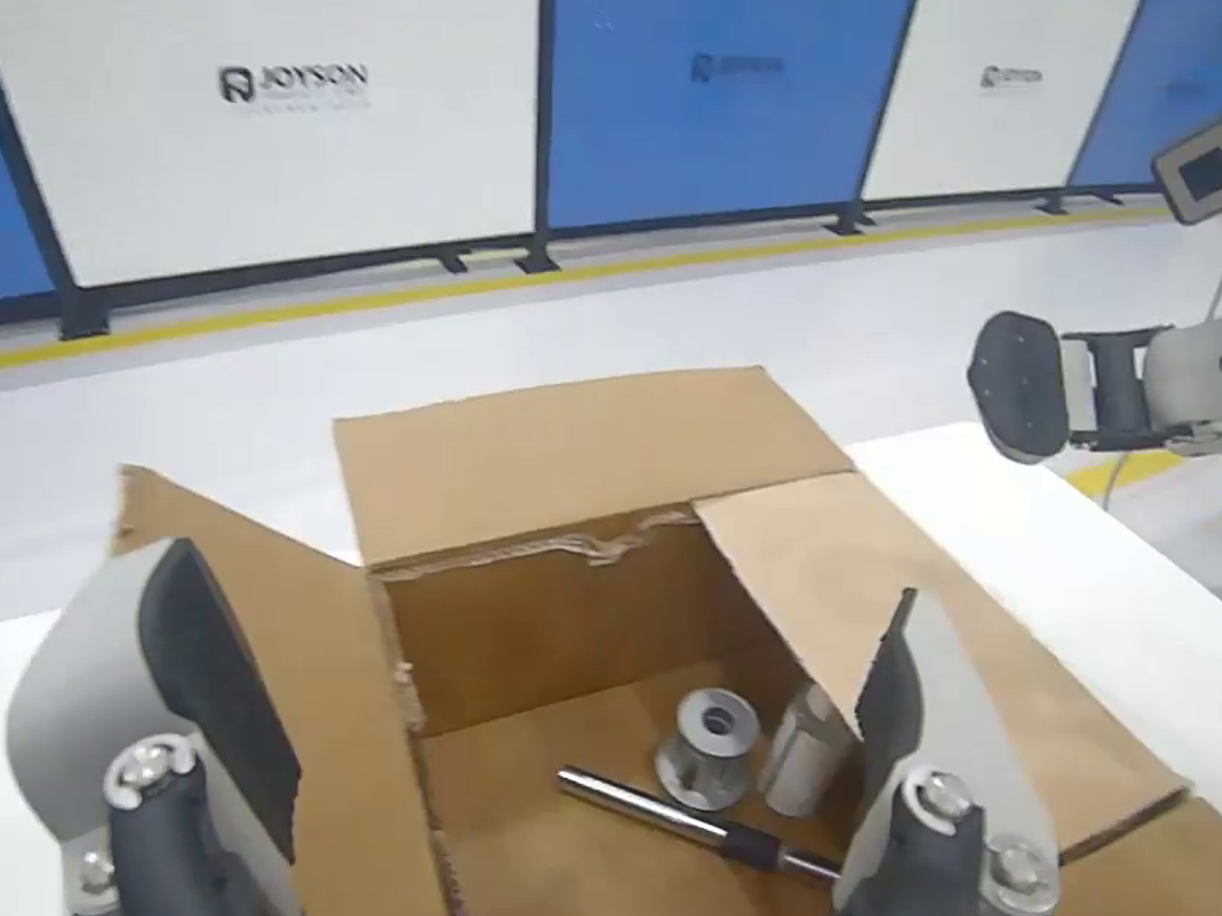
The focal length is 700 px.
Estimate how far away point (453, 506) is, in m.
0.38
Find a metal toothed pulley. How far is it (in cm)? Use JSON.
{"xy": [703, 762], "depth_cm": 40.1}
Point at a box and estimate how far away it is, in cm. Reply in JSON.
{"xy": [578, 552], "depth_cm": 38.5}
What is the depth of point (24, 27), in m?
1.62
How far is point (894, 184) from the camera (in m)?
2.86
